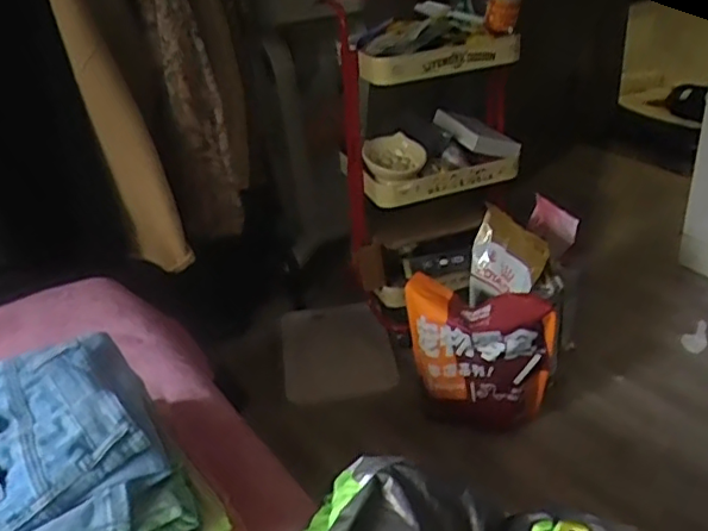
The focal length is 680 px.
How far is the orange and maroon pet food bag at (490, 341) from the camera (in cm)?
143.0
